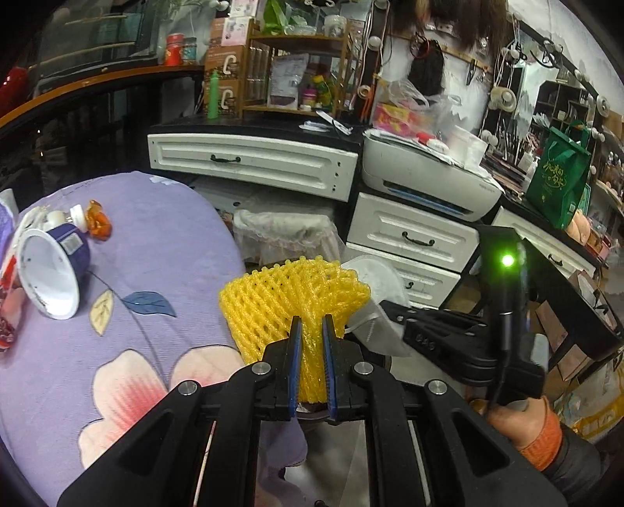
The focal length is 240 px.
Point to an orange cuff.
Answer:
(545, 444)

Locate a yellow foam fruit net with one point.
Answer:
(290, 296)

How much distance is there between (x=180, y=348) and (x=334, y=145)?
1.951ft

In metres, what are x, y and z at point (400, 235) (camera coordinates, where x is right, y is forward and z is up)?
(0.266, 0.693, 0.079)

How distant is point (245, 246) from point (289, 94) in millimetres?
562

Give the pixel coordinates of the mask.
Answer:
(374, 284)

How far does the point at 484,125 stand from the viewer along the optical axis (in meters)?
0.665

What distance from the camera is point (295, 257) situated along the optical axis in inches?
30.49

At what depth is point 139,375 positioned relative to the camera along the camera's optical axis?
4.70 inches

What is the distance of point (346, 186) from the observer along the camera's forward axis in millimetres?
635

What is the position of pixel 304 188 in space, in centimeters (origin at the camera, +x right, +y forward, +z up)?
(-2.4, 66.9, 21.2)

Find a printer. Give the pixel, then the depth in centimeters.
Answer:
[424,179], 53.7 centimeters

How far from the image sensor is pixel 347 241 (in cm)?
75.3

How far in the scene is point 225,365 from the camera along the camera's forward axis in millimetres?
143

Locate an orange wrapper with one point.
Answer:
[98,224]

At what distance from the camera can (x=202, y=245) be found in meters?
0.230

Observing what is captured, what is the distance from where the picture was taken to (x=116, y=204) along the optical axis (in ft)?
0.883

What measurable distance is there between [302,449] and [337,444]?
0.520 m

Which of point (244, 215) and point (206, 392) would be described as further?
point (244, 215)

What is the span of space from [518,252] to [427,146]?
0.520 metres

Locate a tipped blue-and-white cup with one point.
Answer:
(51, 273)

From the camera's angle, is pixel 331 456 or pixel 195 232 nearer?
pixel 195 232

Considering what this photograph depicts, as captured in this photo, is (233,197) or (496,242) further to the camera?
(233,197)
